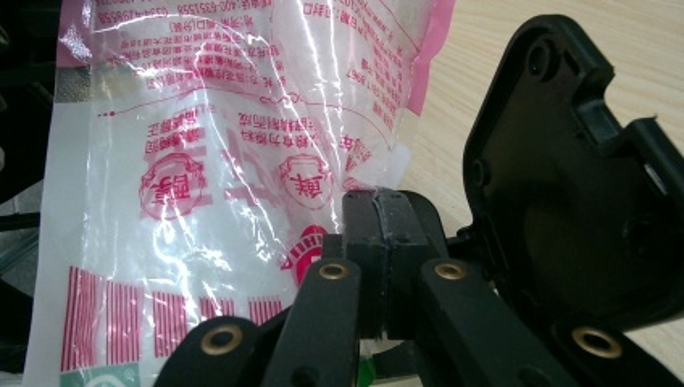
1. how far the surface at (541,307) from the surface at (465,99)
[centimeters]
22.3
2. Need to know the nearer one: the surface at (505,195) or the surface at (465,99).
surface at (505,195)
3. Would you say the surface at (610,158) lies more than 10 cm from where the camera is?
Nope.
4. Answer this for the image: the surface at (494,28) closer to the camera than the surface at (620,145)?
Nope.
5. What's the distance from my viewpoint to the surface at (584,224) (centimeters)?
7.7
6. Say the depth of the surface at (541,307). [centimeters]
8.0
